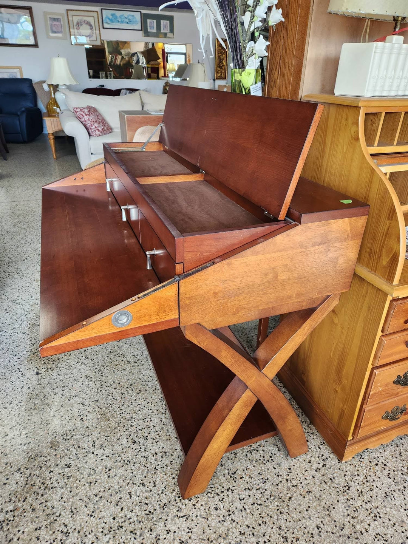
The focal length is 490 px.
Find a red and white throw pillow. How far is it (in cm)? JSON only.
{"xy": [92, 121], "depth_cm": 469.0}
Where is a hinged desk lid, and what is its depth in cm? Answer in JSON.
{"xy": [242, 140], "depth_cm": 172.1}
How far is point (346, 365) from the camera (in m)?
1.884
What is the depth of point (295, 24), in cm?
187.5
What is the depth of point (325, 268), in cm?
164.3
